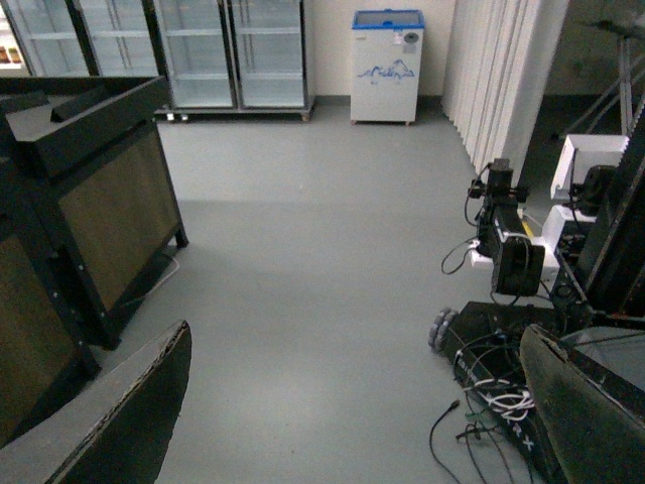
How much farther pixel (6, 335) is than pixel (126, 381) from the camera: 82.7 cm.
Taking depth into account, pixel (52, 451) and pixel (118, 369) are 2.0 cm apart.
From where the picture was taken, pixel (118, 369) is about 8.0 cm away.
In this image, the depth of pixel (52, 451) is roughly 6.1 cm.
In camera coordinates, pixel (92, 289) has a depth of 117.0 cm.
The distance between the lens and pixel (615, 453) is 7.3 cm.
